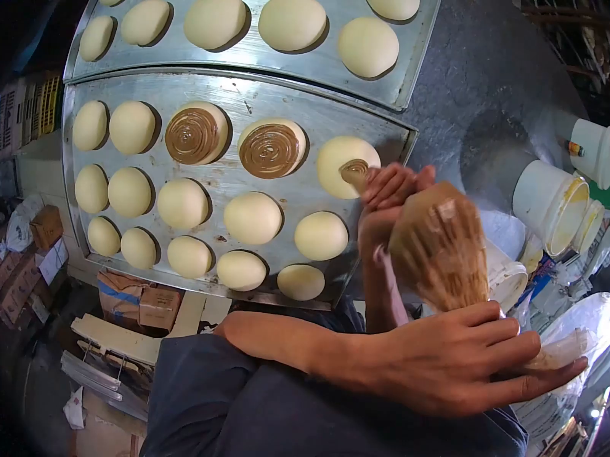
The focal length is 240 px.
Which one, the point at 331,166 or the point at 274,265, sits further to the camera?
the point at 274,265

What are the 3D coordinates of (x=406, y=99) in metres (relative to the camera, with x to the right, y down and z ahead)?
(0.150, -0.201, 0.296)

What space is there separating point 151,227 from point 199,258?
0.124m

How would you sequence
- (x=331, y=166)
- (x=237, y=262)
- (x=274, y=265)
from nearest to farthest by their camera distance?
(x=331, y=166)
(x=237, y=262)
(x=274, y=265)

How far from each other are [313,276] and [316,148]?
244mm

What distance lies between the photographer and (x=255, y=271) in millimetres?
446

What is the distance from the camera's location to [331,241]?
1.325 ft

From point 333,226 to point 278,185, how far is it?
4.59 inches

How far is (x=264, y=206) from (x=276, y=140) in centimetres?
11.7

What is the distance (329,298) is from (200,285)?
312 mm

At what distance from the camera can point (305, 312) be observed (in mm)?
492

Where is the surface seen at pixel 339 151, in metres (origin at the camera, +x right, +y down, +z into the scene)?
(0.049, -0.114, 0.329)

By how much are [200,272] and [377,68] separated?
0.479 m

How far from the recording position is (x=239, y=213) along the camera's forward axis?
0.374m

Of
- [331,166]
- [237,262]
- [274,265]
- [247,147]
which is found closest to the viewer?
[247,147]

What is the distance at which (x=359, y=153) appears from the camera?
32.0cm

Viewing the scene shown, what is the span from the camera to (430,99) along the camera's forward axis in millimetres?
319

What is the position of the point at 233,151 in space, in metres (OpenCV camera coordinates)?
(-0.117, -0.123, 0.353)

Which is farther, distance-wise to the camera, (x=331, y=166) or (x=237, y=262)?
(x=237, y=262)

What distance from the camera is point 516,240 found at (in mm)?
507

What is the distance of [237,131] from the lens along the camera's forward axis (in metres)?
0.339

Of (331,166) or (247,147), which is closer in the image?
(247,147)

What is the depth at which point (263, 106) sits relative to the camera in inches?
12.63
